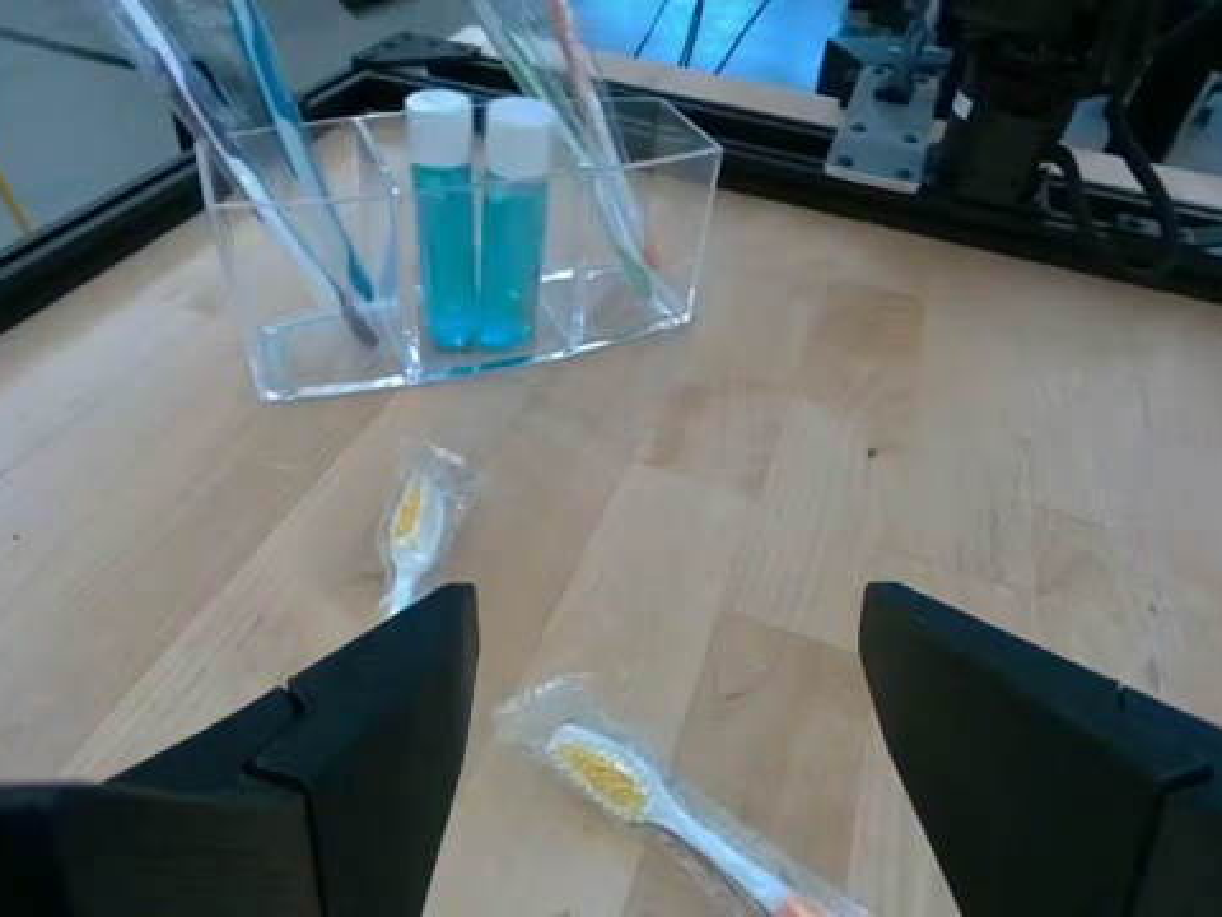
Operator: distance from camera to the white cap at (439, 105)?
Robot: 27.9 cm
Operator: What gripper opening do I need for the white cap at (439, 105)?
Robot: 2.2 cm
